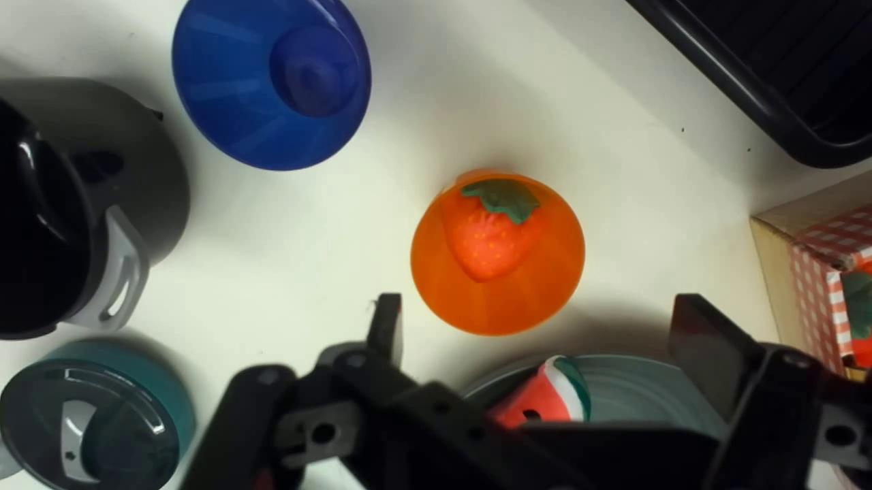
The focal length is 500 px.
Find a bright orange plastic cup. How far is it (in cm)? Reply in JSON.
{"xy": [501, 307], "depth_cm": 25.6}
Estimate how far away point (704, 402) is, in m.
0.323
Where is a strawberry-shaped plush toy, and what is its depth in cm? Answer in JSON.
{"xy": [492, 211], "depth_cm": 24.6}
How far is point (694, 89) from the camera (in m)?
0.275
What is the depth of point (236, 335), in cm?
32.6
